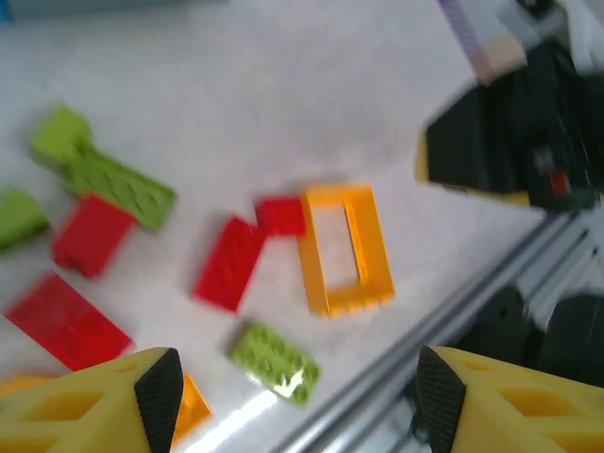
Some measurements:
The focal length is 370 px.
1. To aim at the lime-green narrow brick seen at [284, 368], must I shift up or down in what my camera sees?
Down.
